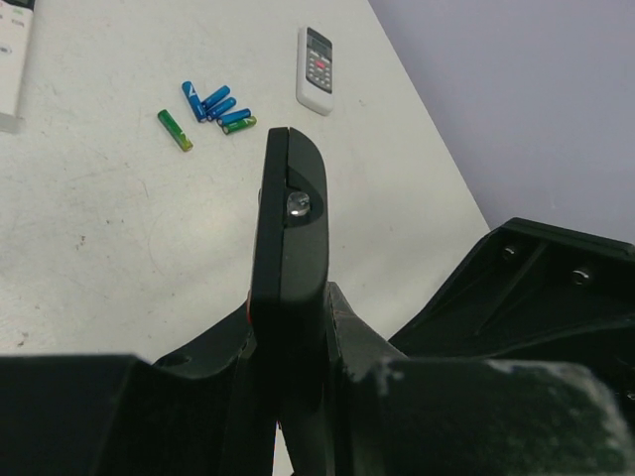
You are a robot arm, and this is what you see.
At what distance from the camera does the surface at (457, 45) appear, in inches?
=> Approximately 26.8 inches
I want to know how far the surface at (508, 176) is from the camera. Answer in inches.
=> Approximately 28.1 inches
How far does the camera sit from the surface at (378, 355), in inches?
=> Approximately 3.1 inches
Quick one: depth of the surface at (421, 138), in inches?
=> Approximately 26.6 inches
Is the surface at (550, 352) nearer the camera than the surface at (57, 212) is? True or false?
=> True
